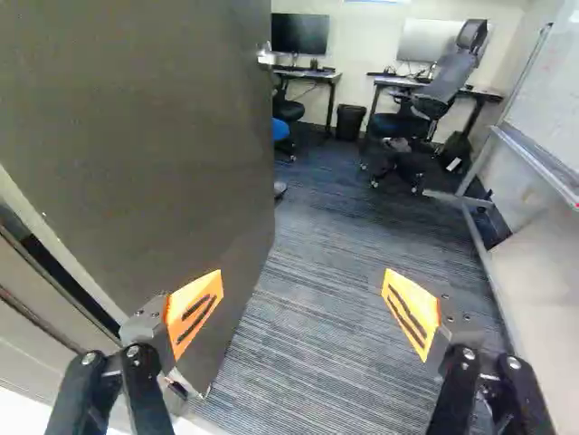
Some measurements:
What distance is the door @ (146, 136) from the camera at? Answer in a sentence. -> From where the picture was taken, the door @ (146, 136) is about 14.2in away.
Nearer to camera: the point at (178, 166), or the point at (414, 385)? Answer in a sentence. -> The point at (178, 166) and the point at (414, 385) differ in depth, and the closer of them is the point at (178, 166).
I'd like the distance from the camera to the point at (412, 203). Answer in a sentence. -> The range from the camera to the point at (412, 203) is 73.2in.
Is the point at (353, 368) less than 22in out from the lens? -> No
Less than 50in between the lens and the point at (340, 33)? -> No
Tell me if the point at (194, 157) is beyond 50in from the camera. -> No
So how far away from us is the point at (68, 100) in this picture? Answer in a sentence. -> Looking through the camera, the point at (68, 100) is about 9.7in away.
